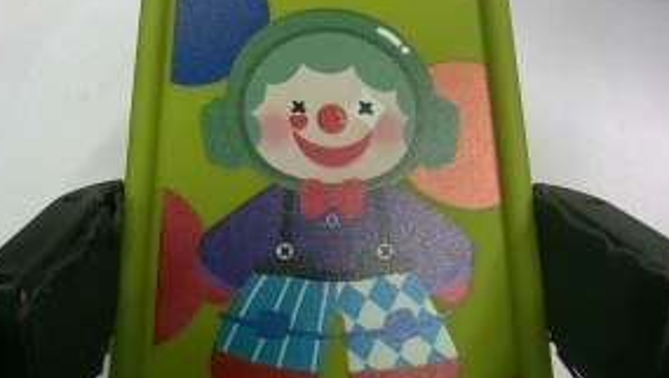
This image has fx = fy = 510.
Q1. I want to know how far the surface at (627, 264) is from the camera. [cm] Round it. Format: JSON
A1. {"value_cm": 7}

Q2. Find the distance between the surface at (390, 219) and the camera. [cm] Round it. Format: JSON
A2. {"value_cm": 9}

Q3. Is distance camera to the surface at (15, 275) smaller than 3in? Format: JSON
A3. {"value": true}

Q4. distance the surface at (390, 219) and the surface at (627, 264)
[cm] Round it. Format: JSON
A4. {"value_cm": 3}

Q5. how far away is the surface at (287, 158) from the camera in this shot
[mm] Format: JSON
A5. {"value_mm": 88}

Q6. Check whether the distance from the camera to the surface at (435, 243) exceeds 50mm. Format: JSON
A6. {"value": true}

